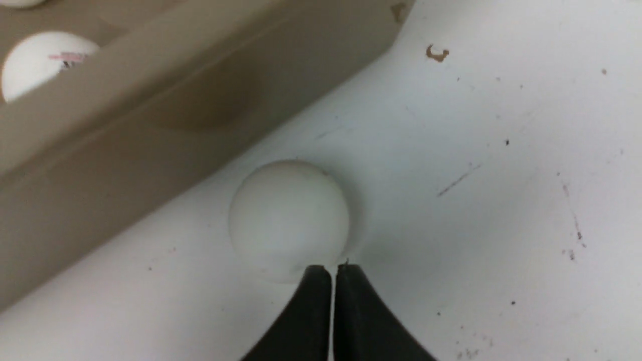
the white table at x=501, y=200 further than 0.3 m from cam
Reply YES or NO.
NO
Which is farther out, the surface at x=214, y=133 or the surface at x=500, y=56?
surface at x=500, y=56
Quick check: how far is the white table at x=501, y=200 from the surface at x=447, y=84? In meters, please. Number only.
0.058
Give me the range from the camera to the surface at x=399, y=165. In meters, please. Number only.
0.184
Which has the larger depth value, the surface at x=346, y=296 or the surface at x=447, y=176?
surface at x=447, y=176
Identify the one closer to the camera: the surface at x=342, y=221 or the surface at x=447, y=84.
surface at x=342, y=221
